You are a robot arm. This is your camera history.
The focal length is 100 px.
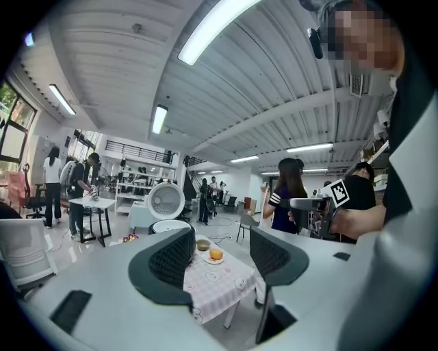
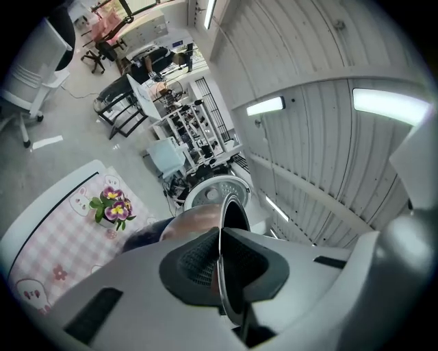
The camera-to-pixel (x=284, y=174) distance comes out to 2.4 metres.
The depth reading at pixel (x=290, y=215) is 3.1 metres.
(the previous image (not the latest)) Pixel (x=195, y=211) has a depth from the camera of 3.9 metres.
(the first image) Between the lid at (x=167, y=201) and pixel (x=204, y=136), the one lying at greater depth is pixel (x=204, y=136).
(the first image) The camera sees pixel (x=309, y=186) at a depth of 4.0 metres.
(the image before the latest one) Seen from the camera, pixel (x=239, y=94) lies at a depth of 1.5 metres.
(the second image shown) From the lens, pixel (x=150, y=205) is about 1.5 metres away.
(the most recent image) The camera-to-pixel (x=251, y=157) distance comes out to 3.8 metres.
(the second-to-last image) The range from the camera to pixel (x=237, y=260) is 0.6 metres.
